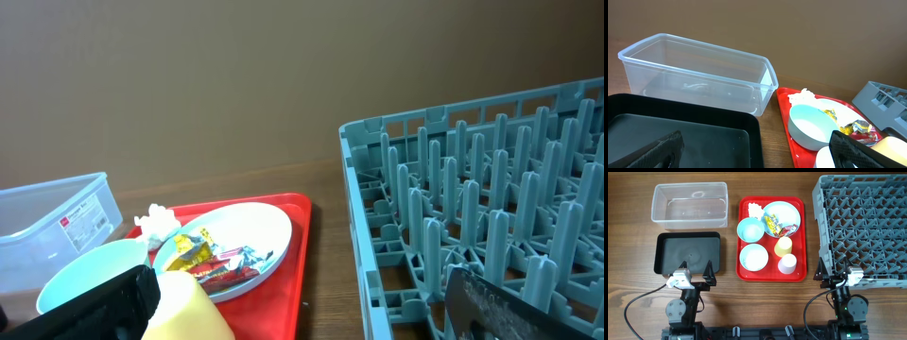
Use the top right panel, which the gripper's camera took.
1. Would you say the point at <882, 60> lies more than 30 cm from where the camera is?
Yes
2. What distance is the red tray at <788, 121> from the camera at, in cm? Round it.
35 cm
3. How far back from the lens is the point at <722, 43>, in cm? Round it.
57 cm
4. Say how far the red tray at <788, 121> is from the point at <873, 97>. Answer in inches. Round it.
15 in
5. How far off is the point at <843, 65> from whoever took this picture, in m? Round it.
0.66 m
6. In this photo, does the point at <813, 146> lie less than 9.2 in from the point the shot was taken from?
No
